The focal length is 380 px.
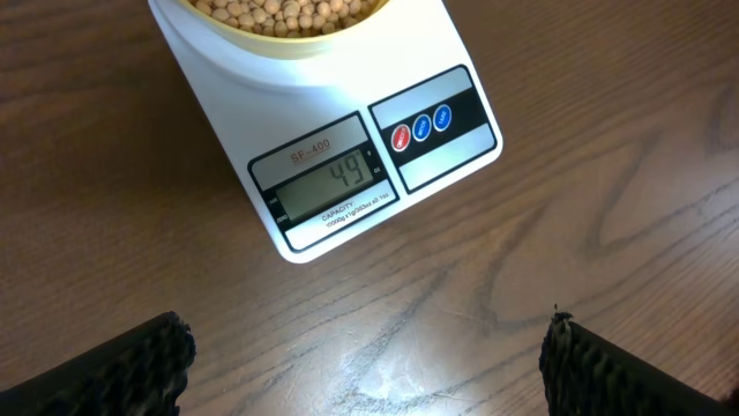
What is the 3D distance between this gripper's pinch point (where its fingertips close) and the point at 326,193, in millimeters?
120

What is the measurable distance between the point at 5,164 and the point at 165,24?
108 mm

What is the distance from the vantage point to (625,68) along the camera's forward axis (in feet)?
0.908

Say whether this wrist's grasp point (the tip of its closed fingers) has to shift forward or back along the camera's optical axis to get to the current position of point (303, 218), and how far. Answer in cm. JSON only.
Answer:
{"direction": "forward", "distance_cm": 10.7}

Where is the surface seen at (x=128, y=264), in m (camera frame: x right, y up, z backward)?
(-0.130, -0.030, -0.198)

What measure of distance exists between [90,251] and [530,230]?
26.0 cm

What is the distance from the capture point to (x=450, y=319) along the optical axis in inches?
9.25

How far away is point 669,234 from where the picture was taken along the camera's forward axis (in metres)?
0.276

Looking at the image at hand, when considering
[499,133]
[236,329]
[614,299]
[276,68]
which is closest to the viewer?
[276,68]

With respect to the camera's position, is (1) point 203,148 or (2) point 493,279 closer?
(1) point 203,148

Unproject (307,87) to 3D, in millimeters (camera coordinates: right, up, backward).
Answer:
(-34, 63, -196)

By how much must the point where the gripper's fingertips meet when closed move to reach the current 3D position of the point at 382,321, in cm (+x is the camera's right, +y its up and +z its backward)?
(0.7, -3.4, -13.0)

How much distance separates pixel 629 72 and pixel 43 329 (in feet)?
1.326

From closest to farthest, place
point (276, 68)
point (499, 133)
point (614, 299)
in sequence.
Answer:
point (276, 68)
point (499, 133)
point (614, 299)

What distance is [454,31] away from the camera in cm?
22.3

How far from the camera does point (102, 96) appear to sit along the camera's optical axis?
0.200 m

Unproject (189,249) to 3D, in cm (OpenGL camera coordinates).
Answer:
(-10.0, -2.2, -20.5)

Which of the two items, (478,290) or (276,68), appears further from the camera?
(478,290)

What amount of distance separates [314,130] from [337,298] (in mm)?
97

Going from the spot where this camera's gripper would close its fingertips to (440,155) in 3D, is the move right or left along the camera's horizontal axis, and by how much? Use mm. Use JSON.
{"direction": "right", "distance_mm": 41}

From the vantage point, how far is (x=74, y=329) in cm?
19.0

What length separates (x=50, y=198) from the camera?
19.2cm

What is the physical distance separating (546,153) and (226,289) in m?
0.223

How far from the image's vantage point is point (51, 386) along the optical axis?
0.059 meters

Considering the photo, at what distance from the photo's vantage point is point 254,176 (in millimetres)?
194

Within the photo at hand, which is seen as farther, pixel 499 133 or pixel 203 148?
pixel 499 133

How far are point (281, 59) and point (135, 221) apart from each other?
4.56 inches
